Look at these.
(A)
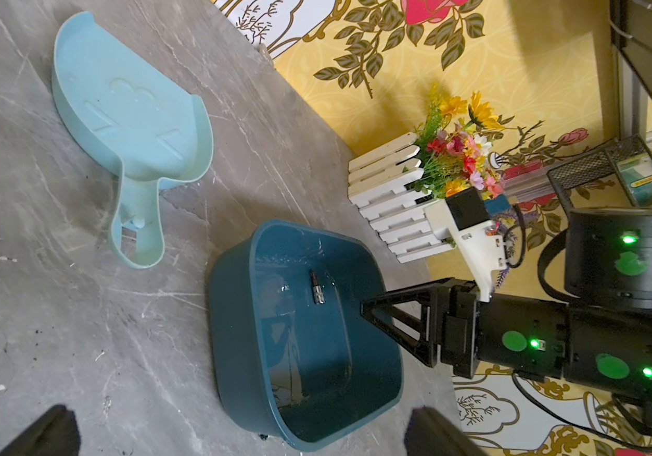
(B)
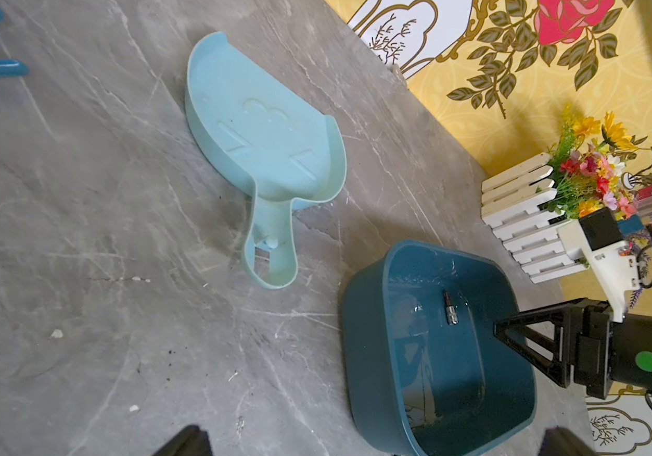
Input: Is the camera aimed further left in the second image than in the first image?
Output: yes
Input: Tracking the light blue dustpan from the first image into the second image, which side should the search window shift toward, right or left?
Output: right
